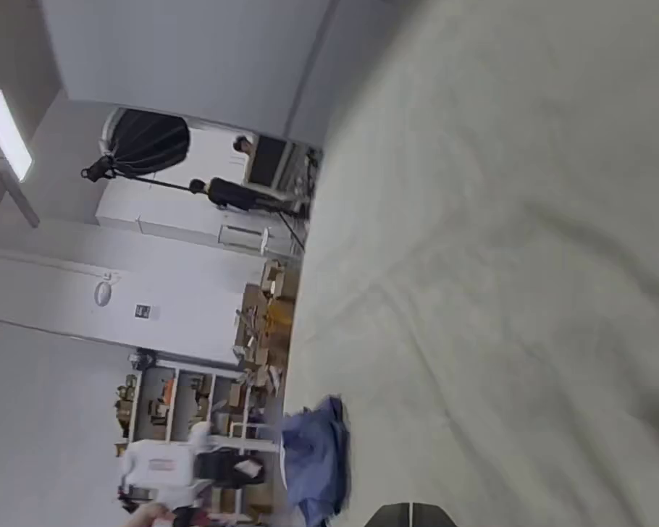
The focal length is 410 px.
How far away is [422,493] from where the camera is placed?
1.044 feet

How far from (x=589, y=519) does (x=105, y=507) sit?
6289 mm

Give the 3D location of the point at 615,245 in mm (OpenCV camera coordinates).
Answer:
(151, -15, 185)

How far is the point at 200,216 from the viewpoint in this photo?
6176 millimetres

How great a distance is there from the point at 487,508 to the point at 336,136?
3.341ft

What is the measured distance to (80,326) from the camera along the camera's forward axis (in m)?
5.205

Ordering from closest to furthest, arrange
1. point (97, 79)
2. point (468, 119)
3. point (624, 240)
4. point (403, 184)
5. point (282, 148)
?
point (624, 240), point (468, 119), point (403, 184), point (97, 79), point (282, 148)

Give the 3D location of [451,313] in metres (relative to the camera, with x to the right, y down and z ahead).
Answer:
(0.105, 0.042, 0.343)

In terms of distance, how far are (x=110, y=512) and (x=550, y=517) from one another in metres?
6.246

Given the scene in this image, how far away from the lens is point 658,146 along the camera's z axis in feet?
0.538

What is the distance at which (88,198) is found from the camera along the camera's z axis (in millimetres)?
6414

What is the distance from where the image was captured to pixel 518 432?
22.6 centimetres

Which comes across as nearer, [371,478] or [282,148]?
[371,478]

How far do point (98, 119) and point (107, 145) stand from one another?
15.982 feet

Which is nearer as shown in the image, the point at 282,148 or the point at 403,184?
the point at 403,184

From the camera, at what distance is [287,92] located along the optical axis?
179.4 centimetres

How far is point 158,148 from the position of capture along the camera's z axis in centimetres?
339.4

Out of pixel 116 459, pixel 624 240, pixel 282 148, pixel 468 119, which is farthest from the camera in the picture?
pixel 116 459

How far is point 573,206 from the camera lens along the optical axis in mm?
223

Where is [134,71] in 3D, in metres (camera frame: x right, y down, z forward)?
(-0.930, -0.916, 1.711)

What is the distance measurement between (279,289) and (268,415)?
1.684 m

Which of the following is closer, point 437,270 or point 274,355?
point 437,270

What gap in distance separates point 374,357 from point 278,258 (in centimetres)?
477.6
